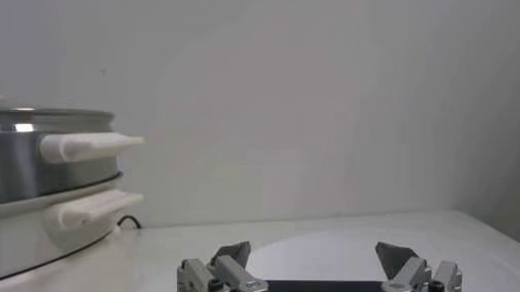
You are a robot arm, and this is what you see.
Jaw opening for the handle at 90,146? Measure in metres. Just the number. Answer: 0.023
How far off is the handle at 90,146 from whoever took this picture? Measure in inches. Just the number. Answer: 11.1
